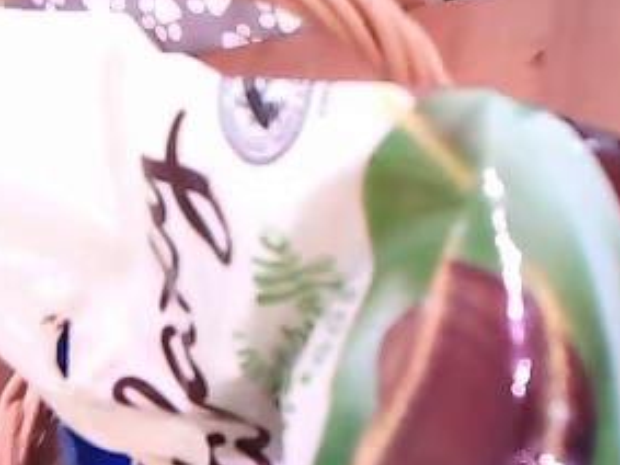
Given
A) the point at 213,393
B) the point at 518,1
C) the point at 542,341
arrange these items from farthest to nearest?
1. the point at 518,1
2. the point at 213,393
3. the point at 542,341

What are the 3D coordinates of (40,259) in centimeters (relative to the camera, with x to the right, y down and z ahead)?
(-3.6, 0.4, 13.6)

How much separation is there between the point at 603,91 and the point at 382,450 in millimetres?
417

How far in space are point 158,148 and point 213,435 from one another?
3.8 cm

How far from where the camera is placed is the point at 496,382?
84 millimetres

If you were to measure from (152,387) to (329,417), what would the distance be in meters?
0.048

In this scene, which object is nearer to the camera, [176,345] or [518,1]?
[176,345]

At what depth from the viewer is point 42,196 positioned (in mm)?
133

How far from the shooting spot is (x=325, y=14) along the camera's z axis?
20.4cm

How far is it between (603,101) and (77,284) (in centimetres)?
37.9

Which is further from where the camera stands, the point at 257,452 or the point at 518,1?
the point at 518,1

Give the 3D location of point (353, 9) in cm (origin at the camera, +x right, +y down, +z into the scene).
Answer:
(0.9, -4.5, 20.4)

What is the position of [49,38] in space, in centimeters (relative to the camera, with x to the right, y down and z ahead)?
(-3.3, -2.5, 13.3)

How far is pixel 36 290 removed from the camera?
0.138m

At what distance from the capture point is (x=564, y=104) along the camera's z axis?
47.7 cm

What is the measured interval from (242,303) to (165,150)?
2.3 cm

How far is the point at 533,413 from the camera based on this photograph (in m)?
0.083

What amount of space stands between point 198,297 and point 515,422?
5.3cm

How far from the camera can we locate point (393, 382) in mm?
88

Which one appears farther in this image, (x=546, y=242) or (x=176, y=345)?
(x=176, y=345)

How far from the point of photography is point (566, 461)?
82 mm

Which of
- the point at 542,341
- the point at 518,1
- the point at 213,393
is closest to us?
the point at 542,341

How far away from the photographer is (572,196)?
0.288ft
